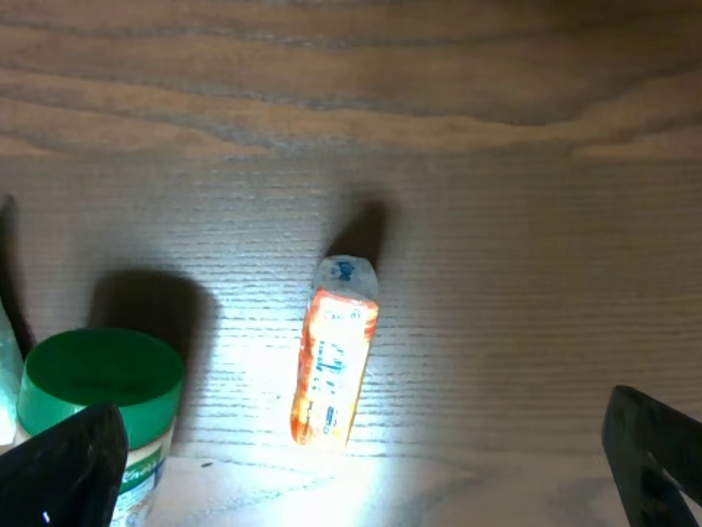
(1) From the camera's perspective, is 'to the left of the green-lidded jar' a wrong description of where the small orange packet seen at (340, 324) is?
Solution: yes
(2) If the robot kept only the right half of the image, would the green-lidded jar still be visible?
Solution: no
